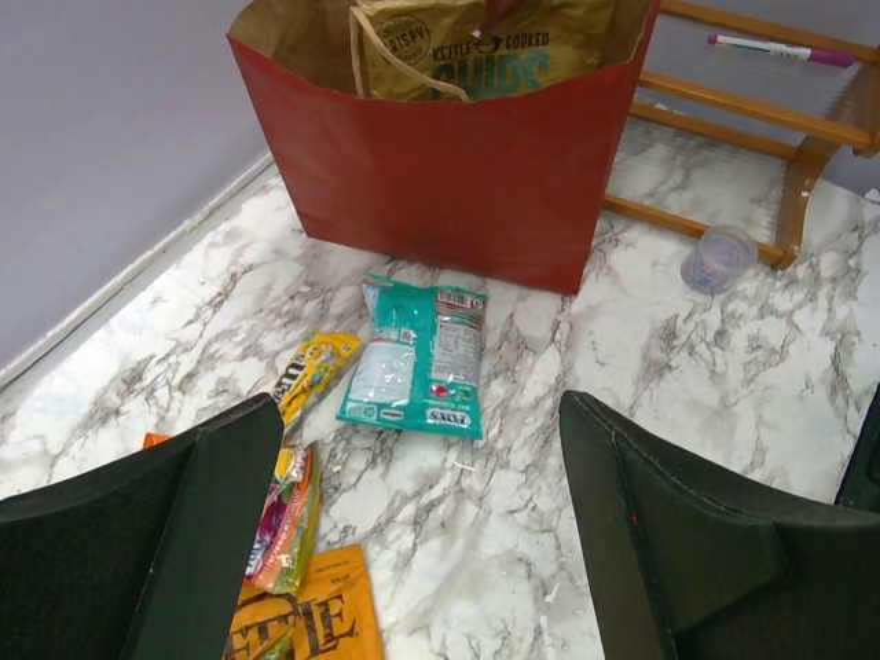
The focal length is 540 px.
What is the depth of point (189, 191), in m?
0.630
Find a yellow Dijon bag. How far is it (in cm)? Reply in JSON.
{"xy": [417, 51], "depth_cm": 46.5}
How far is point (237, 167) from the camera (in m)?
0.669
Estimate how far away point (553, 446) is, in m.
0.523
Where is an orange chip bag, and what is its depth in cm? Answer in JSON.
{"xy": [325, 622], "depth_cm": 44.9}
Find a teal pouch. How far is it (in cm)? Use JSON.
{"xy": [414, 381], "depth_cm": 51.7}
